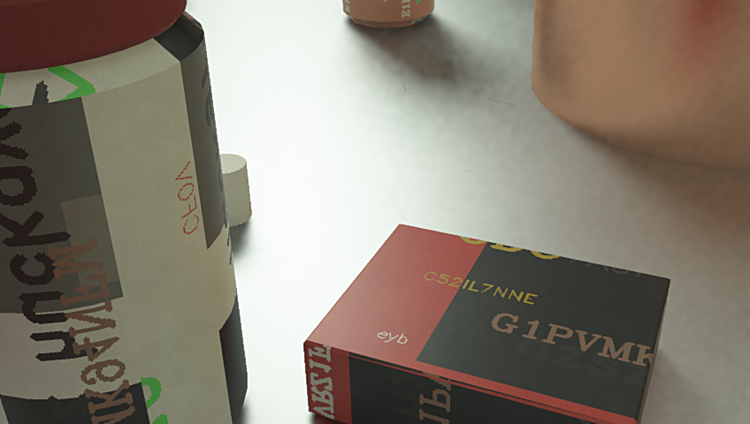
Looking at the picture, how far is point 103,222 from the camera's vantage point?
17.2cm

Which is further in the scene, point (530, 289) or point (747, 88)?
point (747, 88)

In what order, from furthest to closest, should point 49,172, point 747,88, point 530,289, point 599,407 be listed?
point 747,88 → point 530,289 → point 599,407 → point 49,172

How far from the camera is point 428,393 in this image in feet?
0.701

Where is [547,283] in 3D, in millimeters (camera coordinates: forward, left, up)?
(244, -51, -21)

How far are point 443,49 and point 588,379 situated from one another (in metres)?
0.331

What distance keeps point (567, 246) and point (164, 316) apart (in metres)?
0.170

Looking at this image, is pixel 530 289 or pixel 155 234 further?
pixel 530 289

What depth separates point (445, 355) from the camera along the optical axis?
0.217 m

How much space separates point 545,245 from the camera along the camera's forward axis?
31.1 centimetres

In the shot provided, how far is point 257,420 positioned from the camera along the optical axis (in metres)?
0.235

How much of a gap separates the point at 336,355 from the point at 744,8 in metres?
0.223

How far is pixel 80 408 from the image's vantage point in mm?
191

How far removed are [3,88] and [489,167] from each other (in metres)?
0.244

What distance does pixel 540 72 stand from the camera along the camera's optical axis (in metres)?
0.424

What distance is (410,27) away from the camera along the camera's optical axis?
1.788 ft

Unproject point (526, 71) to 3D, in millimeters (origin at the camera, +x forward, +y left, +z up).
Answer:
(471, -86, 80)

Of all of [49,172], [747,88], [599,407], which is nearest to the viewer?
[49,172]

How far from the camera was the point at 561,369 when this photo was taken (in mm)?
211

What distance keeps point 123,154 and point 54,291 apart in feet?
0.110

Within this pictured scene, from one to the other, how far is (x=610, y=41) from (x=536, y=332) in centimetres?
18.8

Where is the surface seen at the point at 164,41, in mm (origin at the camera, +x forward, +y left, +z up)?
(174, 44, 36)

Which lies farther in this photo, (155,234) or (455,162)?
(455,162)
